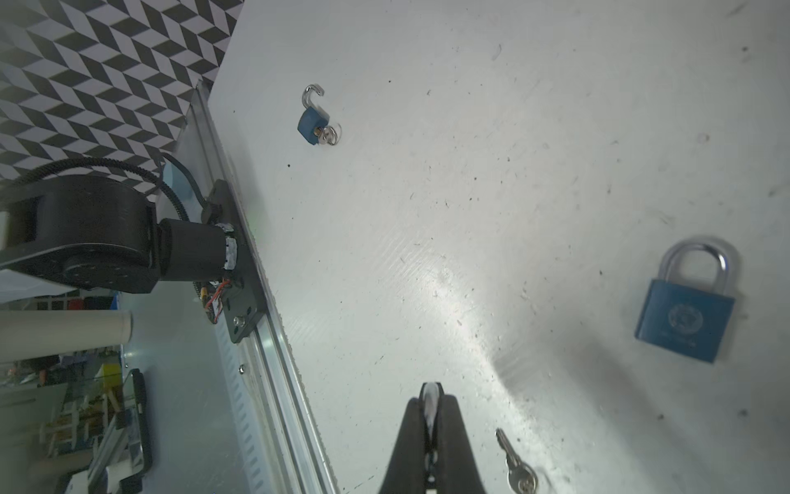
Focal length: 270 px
[request] Imagine someone sliding the key over to the blue padlock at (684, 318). Right or left, in the image?
[reply] Right
[request] Which direction in the image, down or up, should the key be moved toward the blue padlock?
[reply] Up
